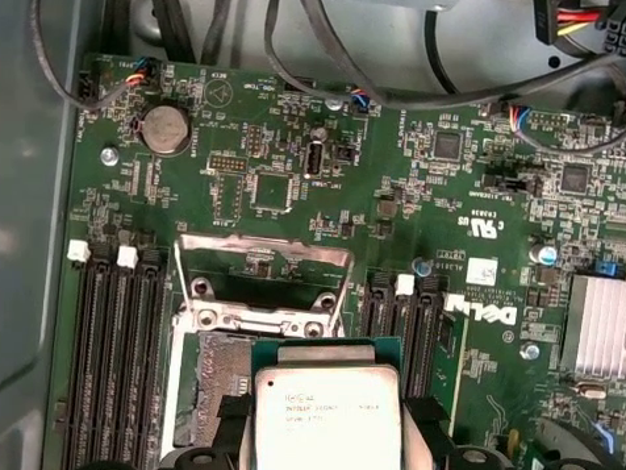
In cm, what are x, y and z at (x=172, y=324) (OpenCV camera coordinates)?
(-6.1, 3.9, 22.7)

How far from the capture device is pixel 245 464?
12.9cm

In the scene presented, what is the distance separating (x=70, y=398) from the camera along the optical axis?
22.7cm

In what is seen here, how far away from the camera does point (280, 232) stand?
229 mm

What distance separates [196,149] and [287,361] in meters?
0.112

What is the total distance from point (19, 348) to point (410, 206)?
6.77 inches

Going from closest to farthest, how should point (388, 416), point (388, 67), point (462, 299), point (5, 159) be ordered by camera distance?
point (388, 416) → point (5, 159) → point (462, 299) → point (388, 67)

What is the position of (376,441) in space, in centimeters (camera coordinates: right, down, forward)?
(1.7, 5.6, 14.4)

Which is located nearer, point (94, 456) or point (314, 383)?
point (314, 383)

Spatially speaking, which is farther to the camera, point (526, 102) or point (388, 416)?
point (526, 102)

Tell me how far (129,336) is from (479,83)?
19.6cm

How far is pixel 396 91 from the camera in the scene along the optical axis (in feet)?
0.734

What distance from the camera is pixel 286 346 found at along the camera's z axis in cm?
15.3

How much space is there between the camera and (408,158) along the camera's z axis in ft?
0.750

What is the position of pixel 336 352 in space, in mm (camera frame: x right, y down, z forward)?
(7, 34, 154)

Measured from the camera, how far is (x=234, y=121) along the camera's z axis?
224 mm

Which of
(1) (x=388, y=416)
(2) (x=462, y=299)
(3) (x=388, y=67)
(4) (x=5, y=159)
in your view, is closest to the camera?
(1) (x=388, y=416)

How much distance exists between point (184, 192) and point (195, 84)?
4.7 centimetres

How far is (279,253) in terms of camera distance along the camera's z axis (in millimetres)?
229

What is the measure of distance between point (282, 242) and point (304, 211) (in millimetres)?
17

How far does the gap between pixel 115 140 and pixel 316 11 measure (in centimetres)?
11.3

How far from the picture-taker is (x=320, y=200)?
0.228 m

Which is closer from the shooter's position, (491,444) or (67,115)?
(67,115)
